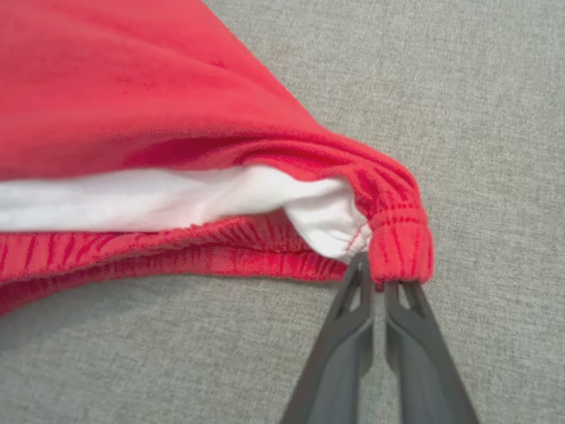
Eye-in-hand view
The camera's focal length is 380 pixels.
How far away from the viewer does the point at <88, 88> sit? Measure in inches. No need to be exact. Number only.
6

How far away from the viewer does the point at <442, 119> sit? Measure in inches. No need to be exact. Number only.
6

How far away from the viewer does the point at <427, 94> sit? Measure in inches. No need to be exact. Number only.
6

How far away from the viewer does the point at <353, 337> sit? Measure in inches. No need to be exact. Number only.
3

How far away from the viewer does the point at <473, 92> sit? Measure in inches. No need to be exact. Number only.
6

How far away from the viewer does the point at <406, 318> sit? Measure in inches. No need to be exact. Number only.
3

